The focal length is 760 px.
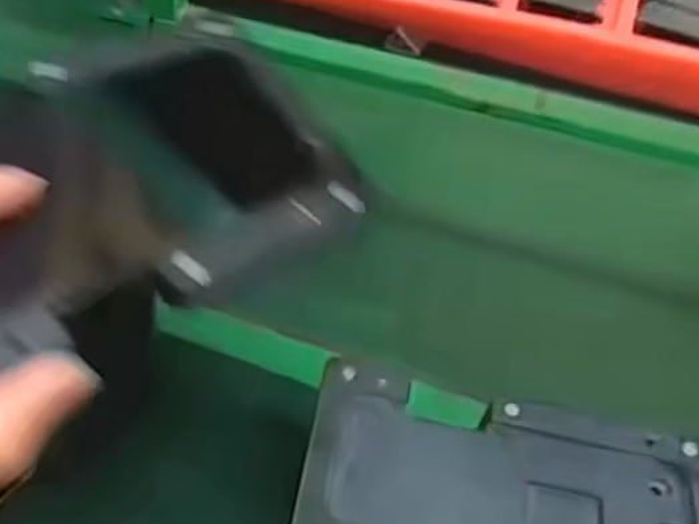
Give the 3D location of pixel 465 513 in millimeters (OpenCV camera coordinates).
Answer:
(51, 118, 361)

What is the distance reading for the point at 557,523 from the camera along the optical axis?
0.369 m

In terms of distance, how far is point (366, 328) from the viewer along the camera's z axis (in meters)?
0.582

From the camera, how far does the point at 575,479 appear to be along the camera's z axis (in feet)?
1.269

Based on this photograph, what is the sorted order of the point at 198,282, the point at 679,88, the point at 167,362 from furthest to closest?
the point at 679,88
the point at 167,362
the point at 198,282

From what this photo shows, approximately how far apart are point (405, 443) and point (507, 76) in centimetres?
53.9

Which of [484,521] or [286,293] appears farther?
[286,293]

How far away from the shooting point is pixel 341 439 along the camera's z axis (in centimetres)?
37.1

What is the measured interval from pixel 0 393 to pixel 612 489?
0.979ft

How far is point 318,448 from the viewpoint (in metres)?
0.364

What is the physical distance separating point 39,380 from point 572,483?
277 mm

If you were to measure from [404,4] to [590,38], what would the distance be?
0.181 m

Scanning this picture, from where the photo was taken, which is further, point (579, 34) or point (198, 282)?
point (579, 34)

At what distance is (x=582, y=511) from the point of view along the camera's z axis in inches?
14.79

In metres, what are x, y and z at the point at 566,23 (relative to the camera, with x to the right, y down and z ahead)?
(0.200, -0.228, 0.818)

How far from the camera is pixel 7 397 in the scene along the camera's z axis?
19.1cm

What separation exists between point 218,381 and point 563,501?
0.236 metres

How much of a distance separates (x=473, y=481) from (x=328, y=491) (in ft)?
0.239

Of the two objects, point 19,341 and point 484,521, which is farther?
point 484,521

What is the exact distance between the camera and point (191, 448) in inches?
19.82

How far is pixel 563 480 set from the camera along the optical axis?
1.265 feet

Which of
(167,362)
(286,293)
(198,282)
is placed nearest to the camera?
(198,282)

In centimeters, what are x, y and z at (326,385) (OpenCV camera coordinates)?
(-1.4, 6.4, 39.0)
